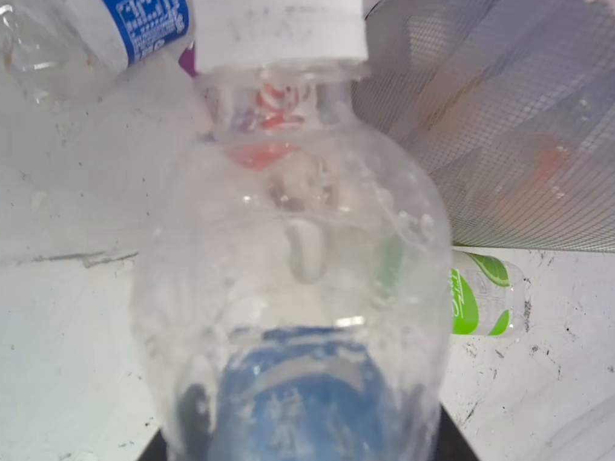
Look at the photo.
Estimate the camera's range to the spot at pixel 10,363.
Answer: About 20.9 centimeters from the camera.
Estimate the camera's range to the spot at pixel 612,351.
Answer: About 47.5 centimeters from the camera.
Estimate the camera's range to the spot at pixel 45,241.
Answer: About 21.7 centimeters from the camera.
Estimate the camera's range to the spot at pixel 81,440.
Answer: About 22.3 centimeters from the camera.
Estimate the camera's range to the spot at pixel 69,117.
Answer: About 22.4 centimeters from the camera.
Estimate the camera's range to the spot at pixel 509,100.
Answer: About 19.1 centimeters from the camera.
